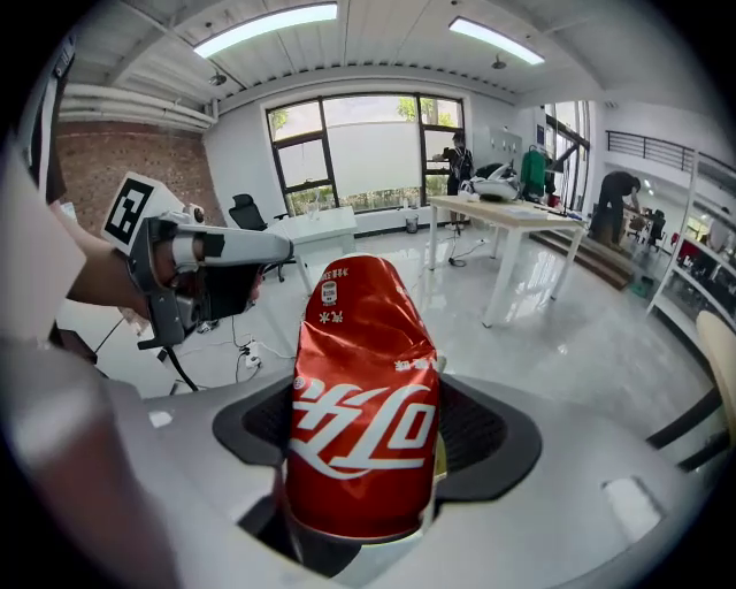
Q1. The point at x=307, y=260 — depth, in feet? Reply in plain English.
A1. The point at x=307, y=260 sits about 7.6ft away.

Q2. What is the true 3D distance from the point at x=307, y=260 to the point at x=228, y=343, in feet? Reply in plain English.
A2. About 4.8ft.

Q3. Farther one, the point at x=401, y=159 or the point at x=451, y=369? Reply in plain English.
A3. The point at x=401, y=159 is further away.

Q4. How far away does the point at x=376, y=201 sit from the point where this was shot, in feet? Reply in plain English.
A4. That's 9.9ft.

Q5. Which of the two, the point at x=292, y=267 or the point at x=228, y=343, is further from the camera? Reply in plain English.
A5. I'd go with the point at x=292, y=267.

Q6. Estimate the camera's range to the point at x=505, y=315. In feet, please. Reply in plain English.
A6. Its depth is about 3.7ft.

